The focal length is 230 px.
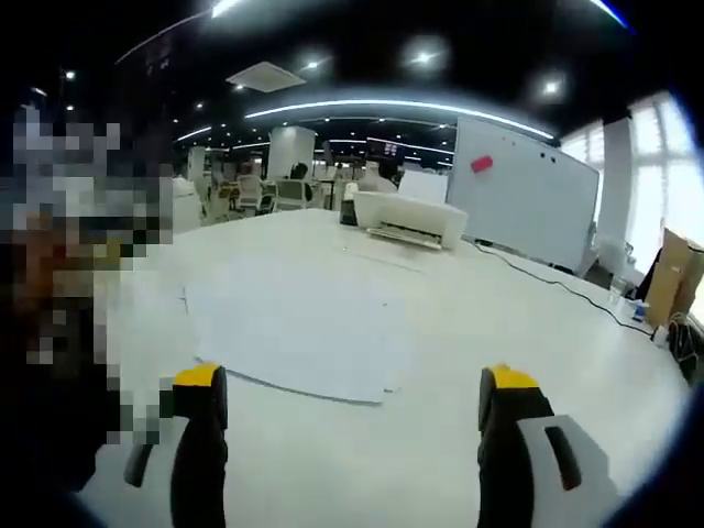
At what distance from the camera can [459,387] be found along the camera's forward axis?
0.690ft

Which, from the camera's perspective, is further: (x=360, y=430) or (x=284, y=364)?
(x=284, y=364)

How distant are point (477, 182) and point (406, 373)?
1022 millimetres

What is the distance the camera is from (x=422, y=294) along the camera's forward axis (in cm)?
42.1

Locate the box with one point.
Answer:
(674, 274)

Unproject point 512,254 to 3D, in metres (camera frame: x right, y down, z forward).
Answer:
(0.740, -0.059, 0.892)

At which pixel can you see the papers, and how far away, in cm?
[293,329], 28.1 cm

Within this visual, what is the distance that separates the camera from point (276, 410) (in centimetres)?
16.6

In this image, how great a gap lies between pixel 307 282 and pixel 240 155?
565.3cm

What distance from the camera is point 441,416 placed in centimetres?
17.5

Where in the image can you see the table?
(529, 329)

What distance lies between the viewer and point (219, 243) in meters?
0.56

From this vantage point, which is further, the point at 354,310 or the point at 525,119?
the point at 525,119

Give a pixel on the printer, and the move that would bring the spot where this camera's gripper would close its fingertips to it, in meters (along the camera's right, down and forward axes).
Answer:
(413, 220), offset (0.207, -0.226, 0.683)

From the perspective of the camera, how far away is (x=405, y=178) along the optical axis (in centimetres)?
103.5

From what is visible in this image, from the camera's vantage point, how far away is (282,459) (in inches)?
4.84

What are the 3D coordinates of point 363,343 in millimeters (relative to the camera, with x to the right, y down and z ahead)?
(13, 94, 274)

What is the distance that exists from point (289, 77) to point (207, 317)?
3532 millimetres

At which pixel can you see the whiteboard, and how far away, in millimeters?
(529, 205), 851 millimeters

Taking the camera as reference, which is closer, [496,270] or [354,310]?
[354,310]

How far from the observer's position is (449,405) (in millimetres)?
187

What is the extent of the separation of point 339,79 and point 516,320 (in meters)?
4.10
